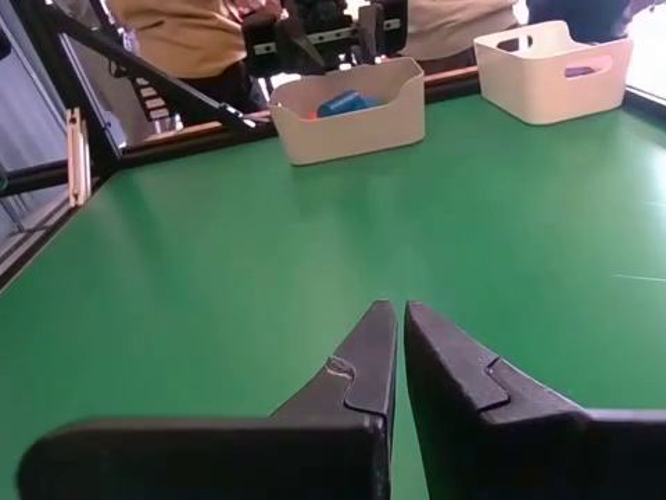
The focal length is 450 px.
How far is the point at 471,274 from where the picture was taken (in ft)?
1.08

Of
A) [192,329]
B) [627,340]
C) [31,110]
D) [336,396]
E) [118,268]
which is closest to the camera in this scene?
[336,396]

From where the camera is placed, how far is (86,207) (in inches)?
24.64

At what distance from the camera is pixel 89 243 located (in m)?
0.52

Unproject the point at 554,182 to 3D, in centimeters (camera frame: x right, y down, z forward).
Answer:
(21.0, -6.4, 41.2)

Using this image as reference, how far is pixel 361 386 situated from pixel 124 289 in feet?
1.32

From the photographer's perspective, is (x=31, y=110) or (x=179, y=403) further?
(x=31, y=110)

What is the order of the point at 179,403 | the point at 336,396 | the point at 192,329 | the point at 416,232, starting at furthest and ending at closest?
1. the point at 416,232
2. the point at 192,329
3. the point at 179,403
4. the point at 336,396

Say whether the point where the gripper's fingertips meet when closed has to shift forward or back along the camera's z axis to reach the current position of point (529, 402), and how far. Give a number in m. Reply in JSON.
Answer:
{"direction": "back", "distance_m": 0.048}

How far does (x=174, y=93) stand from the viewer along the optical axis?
2.240ft

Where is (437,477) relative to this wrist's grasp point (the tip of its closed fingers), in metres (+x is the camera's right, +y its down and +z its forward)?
(0.000, 0.022, -0.030)

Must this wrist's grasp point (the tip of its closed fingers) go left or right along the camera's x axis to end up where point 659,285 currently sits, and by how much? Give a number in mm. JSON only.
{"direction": "right", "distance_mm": 195}

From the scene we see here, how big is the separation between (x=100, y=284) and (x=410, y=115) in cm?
38.8

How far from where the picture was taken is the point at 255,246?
433 mm

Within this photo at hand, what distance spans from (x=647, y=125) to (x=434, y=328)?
20.56 inches

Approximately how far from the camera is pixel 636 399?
21.8 centimetres

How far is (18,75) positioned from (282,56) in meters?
3.09

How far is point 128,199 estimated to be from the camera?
2.023ft

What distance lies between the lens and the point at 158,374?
31.5cm

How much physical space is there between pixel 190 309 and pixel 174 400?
9.3cm

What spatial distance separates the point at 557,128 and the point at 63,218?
633 mm

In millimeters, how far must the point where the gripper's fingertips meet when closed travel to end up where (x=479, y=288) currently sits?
223

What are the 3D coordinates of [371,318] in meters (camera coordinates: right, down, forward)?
(0.008, 0.014, 0.092)

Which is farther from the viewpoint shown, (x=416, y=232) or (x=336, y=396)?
(x=416, y=232)

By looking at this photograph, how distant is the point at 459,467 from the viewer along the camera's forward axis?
66mm

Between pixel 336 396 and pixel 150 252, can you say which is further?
pixel 150 252

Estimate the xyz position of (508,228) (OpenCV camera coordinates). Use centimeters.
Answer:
(14.7, -1.8, 36.8)
